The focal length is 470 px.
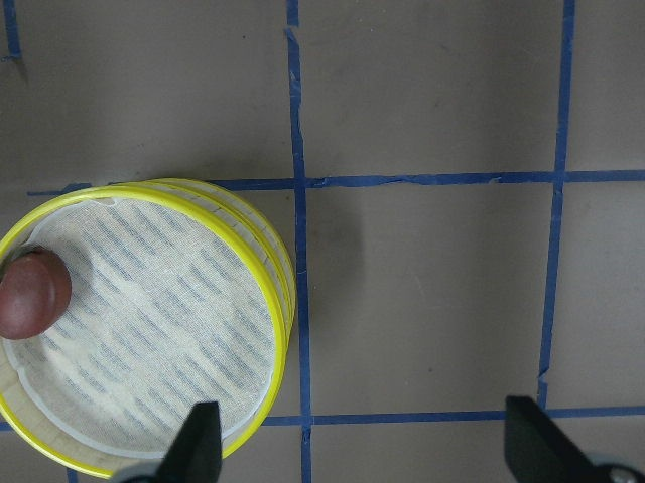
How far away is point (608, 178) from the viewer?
16.75 inches

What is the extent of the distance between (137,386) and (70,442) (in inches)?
2.46

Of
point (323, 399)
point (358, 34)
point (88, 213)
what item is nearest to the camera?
point (88, 213)

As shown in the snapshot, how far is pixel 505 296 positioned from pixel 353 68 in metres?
0.253

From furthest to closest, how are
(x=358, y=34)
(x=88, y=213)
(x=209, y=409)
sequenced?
(x=358, y=34)
(x=88, y=213)
(x=209, y=409)

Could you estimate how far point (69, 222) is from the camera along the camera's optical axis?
0.340 meters

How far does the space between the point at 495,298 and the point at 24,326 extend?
0.389 meters

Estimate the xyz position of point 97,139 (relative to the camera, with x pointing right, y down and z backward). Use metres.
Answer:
(-0.203, -0.091, -0.417)

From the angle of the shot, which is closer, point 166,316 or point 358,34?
point 166,316

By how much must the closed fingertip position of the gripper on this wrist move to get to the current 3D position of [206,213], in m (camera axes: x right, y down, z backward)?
(-0.090, -0.076, -0.150)

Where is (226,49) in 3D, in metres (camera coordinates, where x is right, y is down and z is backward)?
(-0.085, -0.165, -0.403)

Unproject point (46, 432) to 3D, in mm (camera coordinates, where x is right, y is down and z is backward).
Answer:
(-208, 143, -349)

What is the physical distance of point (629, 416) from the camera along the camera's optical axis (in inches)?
18.58

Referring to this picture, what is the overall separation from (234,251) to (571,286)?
1.067ft

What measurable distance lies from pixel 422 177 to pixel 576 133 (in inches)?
5.59

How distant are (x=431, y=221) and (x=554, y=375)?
0.659 ft

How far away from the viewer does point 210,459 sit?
0.133m

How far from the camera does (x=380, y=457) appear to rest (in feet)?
1.573

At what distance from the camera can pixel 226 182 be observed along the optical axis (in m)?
0.425

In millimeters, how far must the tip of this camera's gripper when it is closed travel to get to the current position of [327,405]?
326

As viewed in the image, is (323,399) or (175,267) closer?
(175,267)

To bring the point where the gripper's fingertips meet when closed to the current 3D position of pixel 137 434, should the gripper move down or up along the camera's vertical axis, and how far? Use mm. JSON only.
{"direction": "down", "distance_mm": 97}

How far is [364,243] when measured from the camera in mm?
436

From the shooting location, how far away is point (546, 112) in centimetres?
41.4

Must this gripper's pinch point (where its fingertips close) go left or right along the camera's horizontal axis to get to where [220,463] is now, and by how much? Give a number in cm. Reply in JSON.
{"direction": "left", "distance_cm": 4.4}

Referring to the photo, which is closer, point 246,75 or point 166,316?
point 166,316

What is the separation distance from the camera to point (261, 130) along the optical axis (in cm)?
41.6
